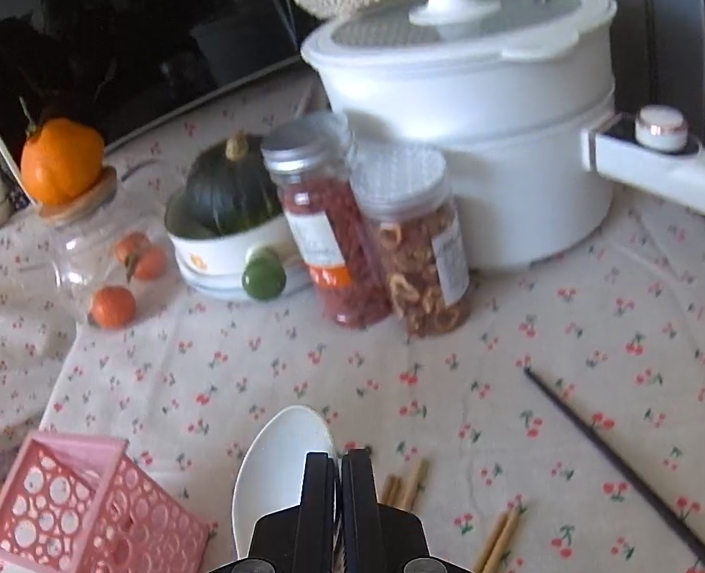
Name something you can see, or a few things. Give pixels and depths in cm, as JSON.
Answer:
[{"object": "table", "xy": [658, 413], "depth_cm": 27.0}, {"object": "microwave", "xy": [105, 26], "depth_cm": 45.8}]

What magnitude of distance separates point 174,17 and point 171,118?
12.0 centimetres

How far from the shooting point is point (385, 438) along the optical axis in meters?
0.314

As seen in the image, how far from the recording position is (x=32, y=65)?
436 millimetres

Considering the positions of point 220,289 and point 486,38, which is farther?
point 220,289

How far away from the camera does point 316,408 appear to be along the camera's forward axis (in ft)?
1.133

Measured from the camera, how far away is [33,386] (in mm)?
605

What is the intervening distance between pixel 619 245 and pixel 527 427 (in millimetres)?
183

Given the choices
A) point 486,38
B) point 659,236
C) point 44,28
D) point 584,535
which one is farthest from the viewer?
point 44,28

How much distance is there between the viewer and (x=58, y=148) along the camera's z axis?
0.386m

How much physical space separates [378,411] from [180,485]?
0.140 metres

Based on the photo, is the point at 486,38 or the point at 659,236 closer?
the point at 486,38

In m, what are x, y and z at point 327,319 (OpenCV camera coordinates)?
(-0.020, 0.026, 0.408)

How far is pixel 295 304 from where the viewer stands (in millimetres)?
430

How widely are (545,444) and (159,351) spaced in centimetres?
31.5

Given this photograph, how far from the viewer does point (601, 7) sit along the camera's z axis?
297 millimetres

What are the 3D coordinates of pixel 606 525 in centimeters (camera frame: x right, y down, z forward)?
(13.3, 12.1, 23.2)

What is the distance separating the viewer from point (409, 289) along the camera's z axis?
0.342 meters
